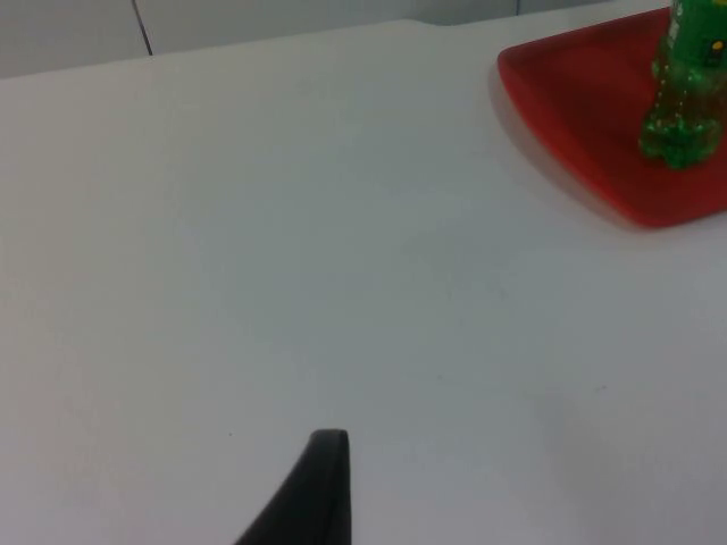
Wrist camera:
How far is the spot at pixel column 577, row 345 from me, looking through this camera?
[a] 8.5 in
[b] 83.3 in
[c] 18.3 in
[d] 39.0 in
[c] 18.3 in
What distance separates the spot at pixel column 581, row 226 from the camera?
[a] 34.7 in
[b] 12.8 in
[c] 21.1 in
[d] 7.7 in
[c] 21.1 in
Distance of the spot at pixel column 668, row 266 relative to the spot at pixel column 261, row 115?
[a] 25.7 in
[b] 4.8 in
[c] 8.4 in
[d] 14.7 in
[d] 14.7 in
